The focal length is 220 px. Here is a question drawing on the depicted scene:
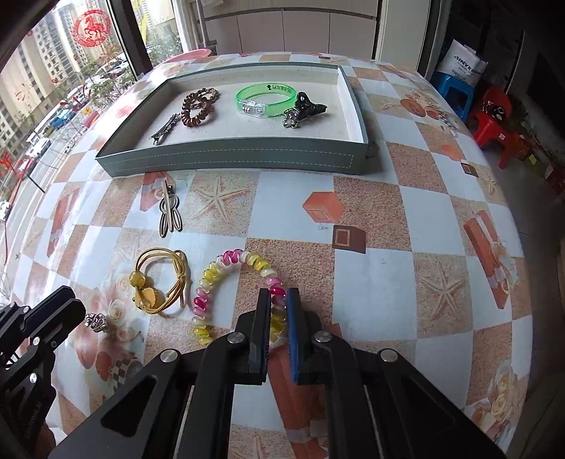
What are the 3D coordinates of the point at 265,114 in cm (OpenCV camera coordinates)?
(-1.2, -14.1, 21.3)

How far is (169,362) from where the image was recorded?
0.061m

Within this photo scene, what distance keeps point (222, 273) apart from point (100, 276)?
12.7 cm

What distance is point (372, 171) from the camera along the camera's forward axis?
18.0 cm

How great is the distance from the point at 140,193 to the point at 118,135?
0.366ft

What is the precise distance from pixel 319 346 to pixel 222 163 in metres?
0.167

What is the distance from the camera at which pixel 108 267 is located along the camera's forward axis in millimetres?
153

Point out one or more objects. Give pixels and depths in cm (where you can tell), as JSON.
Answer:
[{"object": "pink-and-yellow spiral bracelet", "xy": [230, 279]}, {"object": "beige hair clip", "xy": [170, 212], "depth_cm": 17.0}, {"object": "green bangle", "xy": [265, 99]}, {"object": "brown spiral tie", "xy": [198, 106]}, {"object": "yellow hair tie", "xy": [159, 282]}, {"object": "grey tray", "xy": [226, 161], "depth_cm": 18.0}]

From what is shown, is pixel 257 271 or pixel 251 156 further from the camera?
pixel 251 156

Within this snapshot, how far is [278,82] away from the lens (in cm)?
27.1

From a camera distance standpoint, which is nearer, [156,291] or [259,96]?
[156,291]

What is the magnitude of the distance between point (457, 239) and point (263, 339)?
7.19 inches

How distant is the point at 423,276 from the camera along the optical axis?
135 mm

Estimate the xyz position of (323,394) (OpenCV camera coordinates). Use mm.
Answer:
(29, 95, 108)

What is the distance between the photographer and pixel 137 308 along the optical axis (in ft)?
0.450

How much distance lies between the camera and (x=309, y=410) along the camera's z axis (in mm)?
103

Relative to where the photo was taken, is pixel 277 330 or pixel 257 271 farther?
pixel 257 271

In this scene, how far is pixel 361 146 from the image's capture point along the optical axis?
0.486ft
